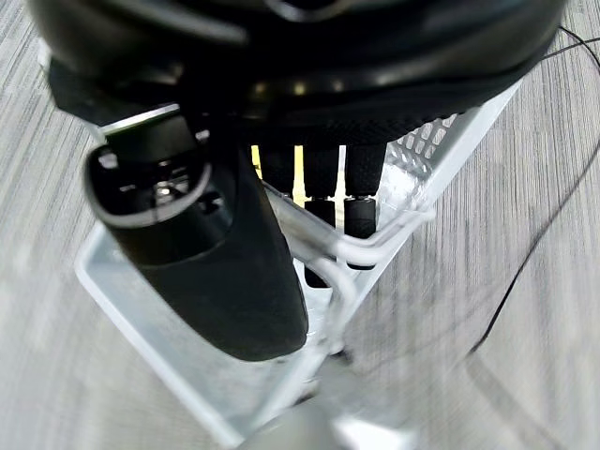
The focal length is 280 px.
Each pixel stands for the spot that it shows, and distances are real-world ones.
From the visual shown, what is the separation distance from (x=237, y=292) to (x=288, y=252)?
0.056ft

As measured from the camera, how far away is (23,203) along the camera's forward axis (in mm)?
756

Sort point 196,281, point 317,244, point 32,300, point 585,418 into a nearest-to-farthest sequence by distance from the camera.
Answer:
point 196,281 < point 317,244 < point 585,418 < point 32,300

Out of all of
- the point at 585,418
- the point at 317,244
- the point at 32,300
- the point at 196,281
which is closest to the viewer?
the point at 196,281

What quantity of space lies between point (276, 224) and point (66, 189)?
3.041 feet

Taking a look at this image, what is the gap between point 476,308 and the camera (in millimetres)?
611

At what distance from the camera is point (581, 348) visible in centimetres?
58.3

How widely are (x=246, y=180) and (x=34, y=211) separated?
0.974 m

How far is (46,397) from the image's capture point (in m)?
0.618

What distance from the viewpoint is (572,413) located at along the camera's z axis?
55.4cm

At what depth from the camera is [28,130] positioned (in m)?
0.816

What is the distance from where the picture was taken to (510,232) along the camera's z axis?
649 mm

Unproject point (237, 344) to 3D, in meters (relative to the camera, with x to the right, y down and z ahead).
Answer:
(-0.018, 0.032, 0.082)

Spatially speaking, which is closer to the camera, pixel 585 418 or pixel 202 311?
pixel 202 311

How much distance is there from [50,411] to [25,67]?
1.005 m

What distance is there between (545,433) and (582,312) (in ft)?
0.860

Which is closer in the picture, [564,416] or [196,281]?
[196,281]

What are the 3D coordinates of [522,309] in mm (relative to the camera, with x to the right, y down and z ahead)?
(480, 164, 607)

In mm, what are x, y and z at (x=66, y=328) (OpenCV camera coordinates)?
(-541, 221, 655)

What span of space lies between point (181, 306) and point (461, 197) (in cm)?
73.7

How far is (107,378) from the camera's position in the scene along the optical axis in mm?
616

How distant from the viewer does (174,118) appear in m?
0.053

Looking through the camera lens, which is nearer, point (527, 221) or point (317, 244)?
point (317, 244)
